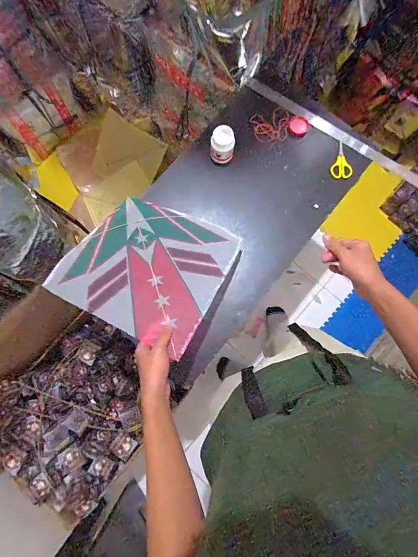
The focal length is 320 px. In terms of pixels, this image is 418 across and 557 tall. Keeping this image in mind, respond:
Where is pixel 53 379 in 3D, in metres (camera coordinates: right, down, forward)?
(-0.479, 0.311, 0.981)

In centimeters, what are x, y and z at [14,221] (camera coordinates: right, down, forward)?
(-35.1, -10.2, 57.4)

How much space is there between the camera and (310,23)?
98.6 centimetres

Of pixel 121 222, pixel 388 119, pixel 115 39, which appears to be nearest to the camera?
pixel 121 222

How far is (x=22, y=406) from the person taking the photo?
94.7 cm

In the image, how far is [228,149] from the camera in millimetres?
787

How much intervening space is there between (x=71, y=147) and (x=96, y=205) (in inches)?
14.59

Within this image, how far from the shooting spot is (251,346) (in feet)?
4.671

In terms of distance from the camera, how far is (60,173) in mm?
1642

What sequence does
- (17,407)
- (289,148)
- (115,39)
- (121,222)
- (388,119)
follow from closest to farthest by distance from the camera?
(121,222)
(289,148)
(17,407)
(115,39)
(388,119)

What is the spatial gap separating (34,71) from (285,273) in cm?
139.4

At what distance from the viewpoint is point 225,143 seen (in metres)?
0.777

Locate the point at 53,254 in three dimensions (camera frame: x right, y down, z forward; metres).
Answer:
(-0.370, -0.057, 0.757)

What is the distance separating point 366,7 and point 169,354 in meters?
1.342

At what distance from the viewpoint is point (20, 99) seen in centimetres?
133.3

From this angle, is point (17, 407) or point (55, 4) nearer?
point (17, 407)

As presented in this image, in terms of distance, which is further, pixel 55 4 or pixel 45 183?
pixel 45 183

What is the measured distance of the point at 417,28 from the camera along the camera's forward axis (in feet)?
3.787

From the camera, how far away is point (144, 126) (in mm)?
1375

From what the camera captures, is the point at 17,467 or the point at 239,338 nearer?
the point at 17,467

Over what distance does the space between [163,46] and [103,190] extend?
72.3 cm

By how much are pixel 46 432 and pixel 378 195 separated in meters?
1.677

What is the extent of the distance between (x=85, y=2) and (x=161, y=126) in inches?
17.38
